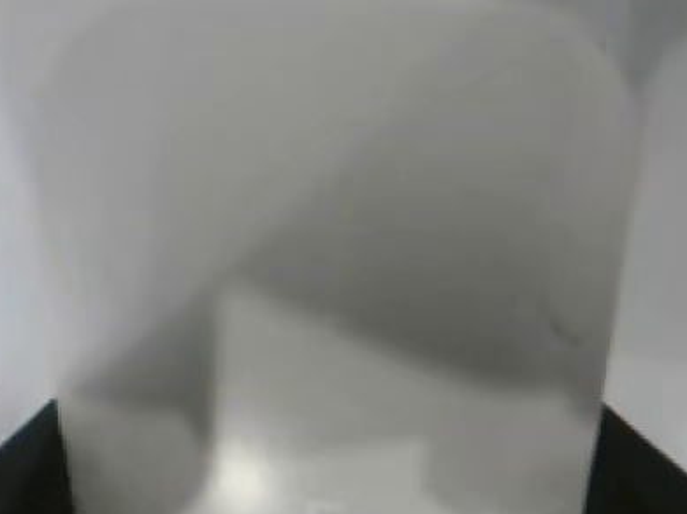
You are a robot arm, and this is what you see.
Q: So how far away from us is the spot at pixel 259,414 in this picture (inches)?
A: Approximately 3.8 in
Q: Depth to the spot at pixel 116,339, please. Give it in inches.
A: Approximately 3.7 in
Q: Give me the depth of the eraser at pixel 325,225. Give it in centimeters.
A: Approximately 8.9 cm
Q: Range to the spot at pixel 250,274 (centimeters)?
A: Approximately 9.1 cm
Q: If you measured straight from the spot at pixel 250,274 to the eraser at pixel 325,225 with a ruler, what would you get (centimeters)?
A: Approximately 1.0 cm
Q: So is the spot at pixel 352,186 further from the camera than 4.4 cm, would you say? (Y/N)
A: Y
